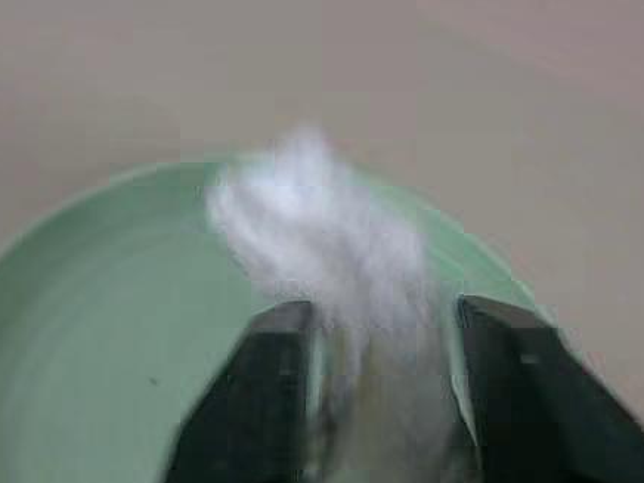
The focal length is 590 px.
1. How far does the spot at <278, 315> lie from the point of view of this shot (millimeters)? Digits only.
93
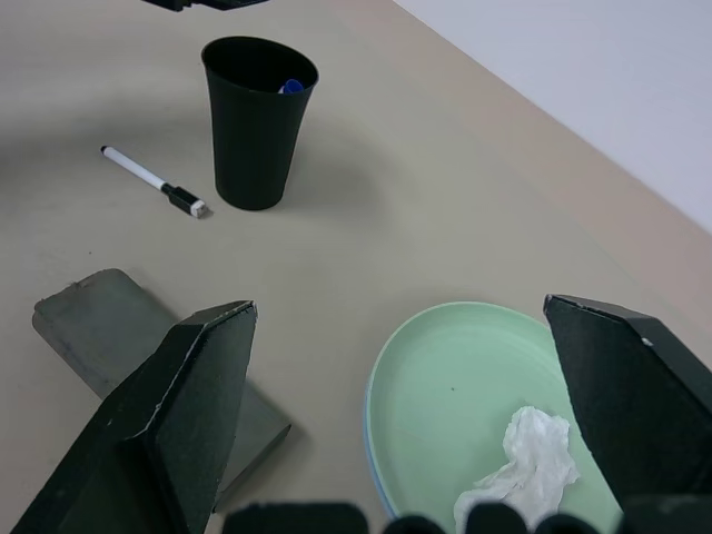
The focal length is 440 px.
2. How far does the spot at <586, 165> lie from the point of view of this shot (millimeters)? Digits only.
584
